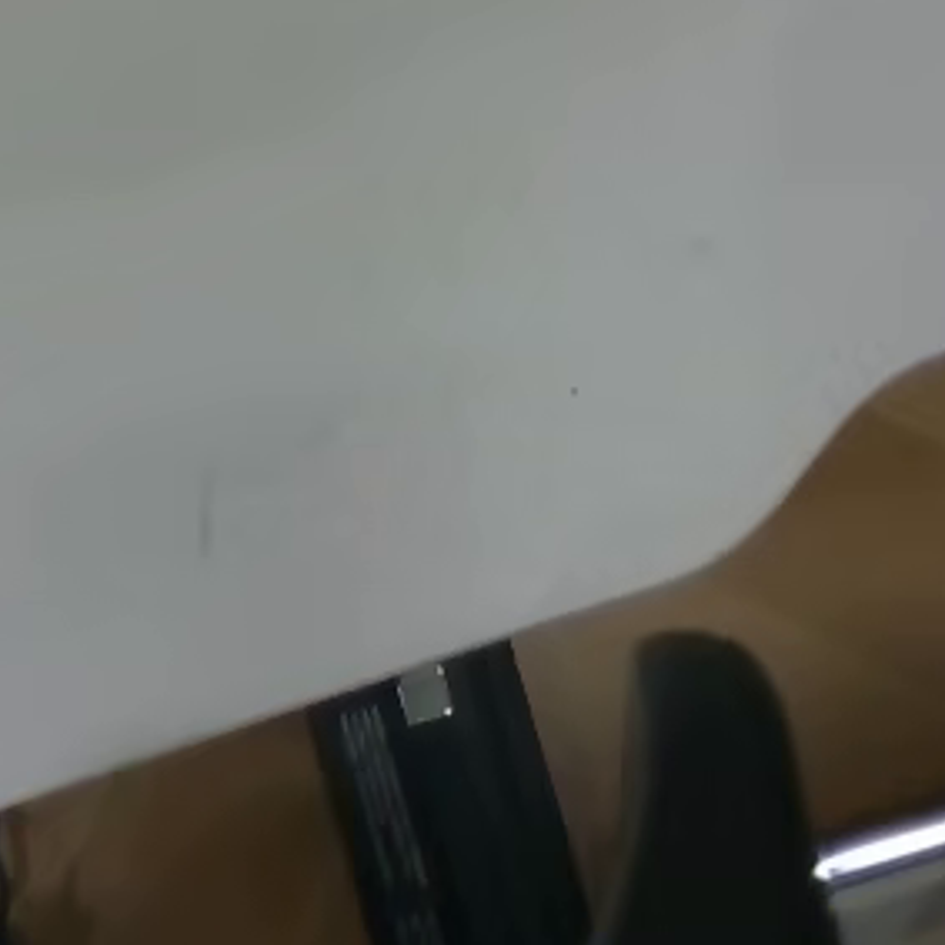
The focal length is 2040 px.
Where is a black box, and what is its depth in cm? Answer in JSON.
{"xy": [445, 843], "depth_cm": 101.4}
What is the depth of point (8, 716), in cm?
38.9
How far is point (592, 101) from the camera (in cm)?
40.6
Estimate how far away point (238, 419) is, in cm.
39.7
